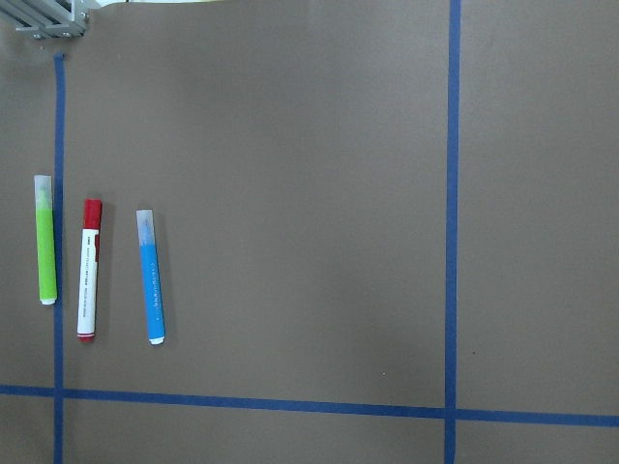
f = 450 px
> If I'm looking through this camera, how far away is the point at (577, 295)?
About 401 millimeters
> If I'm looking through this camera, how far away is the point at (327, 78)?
About 433 millimeters
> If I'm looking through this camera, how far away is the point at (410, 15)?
About 424 millimeters
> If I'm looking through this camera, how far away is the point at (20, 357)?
About 471 millimeters
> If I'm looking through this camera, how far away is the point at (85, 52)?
About 465 millimeters
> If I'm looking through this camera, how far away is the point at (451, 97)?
About 418 millimeters
